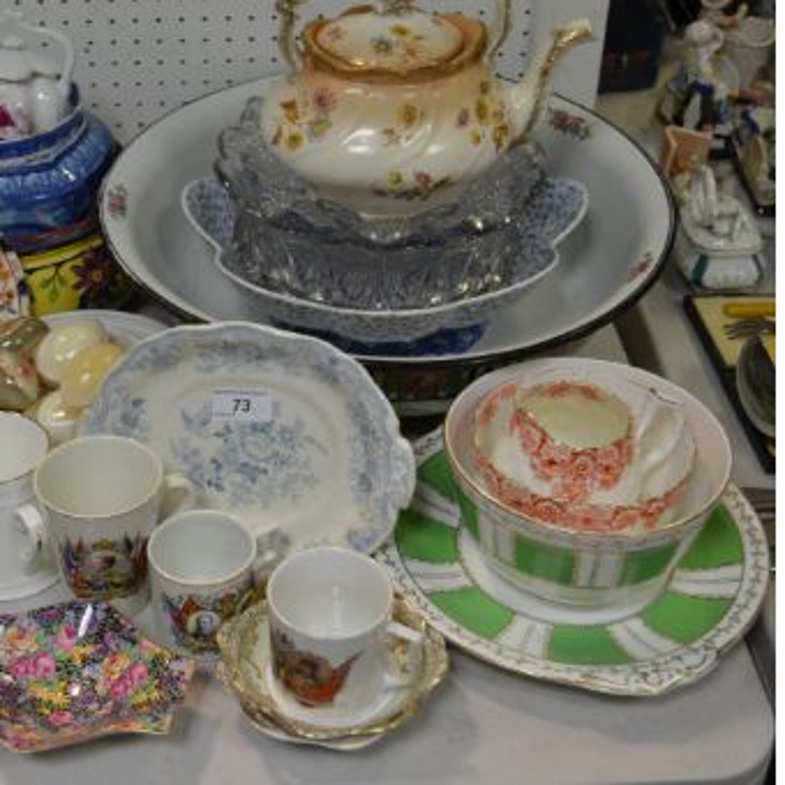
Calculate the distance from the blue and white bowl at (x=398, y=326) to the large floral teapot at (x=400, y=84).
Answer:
Around 0.6 feet
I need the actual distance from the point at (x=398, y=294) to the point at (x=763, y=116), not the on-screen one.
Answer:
Around 1.5 feet
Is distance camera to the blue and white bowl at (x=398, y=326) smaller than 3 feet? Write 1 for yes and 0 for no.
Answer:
0
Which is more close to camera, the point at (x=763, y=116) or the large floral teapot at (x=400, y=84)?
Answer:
The large floral teapot at (x=400, y=84)
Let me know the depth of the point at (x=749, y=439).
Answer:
Around 4.8 feet
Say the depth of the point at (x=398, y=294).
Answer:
Around 4.8 feet
